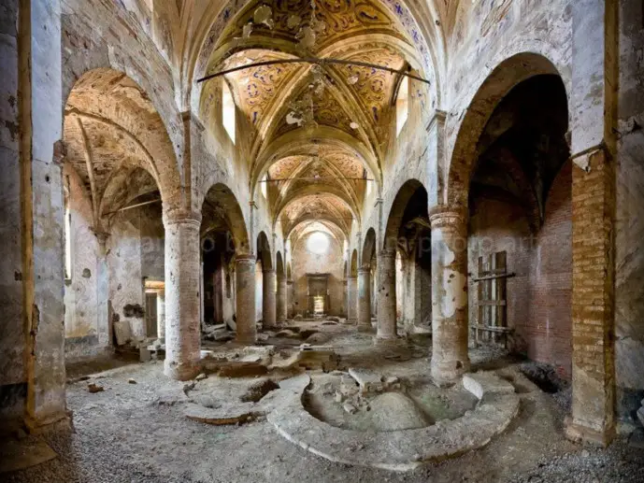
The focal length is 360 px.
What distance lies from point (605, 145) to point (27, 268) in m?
6.24

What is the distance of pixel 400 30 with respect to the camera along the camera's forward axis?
895 centimetres

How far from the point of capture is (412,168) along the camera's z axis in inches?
402

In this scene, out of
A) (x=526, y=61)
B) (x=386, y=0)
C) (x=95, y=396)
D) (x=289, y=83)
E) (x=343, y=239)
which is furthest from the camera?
(x=343, y=239)

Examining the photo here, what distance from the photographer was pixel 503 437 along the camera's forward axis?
187 inches

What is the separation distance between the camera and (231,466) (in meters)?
4.42

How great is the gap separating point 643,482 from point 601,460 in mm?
417

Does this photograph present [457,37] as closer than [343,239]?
Yes

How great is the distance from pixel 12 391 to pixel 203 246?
54.2ft

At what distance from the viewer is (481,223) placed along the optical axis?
39.5 feet

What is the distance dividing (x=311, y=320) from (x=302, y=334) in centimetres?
1064

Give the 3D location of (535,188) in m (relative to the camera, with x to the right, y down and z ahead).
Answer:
(5.46, -1.37, 9.09)

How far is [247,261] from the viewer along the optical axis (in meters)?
14.1

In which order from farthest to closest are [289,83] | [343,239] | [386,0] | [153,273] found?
[343,239] → [153,273] → [289,83] → [386,0]

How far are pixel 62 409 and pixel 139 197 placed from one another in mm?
11790

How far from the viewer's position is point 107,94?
22.0 ft

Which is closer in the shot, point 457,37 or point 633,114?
point 633,114

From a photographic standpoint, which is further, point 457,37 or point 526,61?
point 457,37

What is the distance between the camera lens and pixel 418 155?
31.7 feet

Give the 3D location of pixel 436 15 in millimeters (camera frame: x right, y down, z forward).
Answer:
(2433, -4782, 7526)

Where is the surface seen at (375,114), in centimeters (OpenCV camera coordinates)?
(204, -485, 1362)

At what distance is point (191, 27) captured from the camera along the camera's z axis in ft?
25.6

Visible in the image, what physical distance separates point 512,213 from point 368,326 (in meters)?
11.4
